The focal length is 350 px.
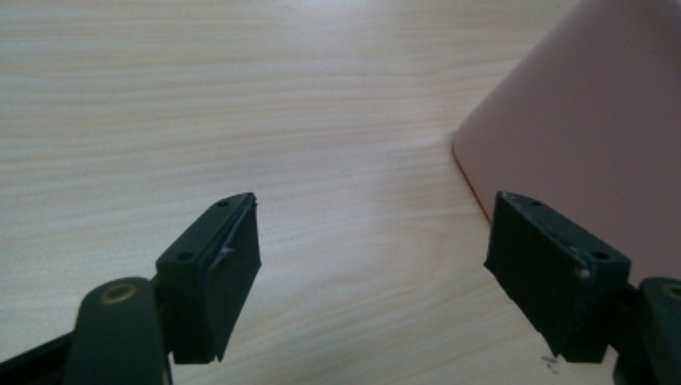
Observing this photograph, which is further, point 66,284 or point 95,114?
point 95,114

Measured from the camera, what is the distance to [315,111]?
0.680 feet

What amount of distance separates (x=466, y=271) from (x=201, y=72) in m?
0.19

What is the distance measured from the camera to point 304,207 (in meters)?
0.19

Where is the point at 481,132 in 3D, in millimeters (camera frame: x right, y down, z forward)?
(80, -34, 197)

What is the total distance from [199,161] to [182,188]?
0.02 meters

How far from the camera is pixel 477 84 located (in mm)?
245

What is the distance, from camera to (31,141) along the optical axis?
167 millimetres

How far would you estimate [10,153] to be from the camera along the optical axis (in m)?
0.16

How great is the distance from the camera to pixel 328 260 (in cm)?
18.0

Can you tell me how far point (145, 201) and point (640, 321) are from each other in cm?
18.4

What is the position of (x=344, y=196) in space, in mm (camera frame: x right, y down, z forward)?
(2, 2, 194)

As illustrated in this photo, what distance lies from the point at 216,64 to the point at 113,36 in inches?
2.26

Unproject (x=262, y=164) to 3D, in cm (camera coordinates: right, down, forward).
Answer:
(-4.2, -1.5, 18.9)

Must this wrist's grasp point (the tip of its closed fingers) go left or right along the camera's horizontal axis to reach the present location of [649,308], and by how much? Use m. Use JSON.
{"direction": "right", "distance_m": 0.044}

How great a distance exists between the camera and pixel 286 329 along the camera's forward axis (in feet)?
0.54

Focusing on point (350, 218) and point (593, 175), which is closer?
point (593, 175)

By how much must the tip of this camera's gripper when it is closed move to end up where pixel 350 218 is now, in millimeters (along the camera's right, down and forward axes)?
(-4, 7, 77)

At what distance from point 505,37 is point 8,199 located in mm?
323

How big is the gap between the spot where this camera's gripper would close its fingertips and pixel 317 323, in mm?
82

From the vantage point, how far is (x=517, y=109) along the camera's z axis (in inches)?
6.83

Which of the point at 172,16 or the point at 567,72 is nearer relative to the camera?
the point at 567,72

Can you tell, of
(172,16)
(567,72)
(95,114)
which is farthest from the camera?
(172,16)

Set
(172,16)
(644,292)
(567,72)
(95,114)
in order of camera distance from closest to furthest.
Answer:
(644,292)
(567,72)
(95,114)
(172,16)

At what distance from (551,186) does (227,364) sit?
17.2 cm

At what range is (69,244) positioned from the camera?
0.16 metres

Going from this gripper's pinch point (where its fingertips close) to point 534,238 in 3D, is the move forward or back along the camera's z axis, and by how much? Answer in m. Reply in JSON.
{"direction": "back", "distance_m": 0.033}
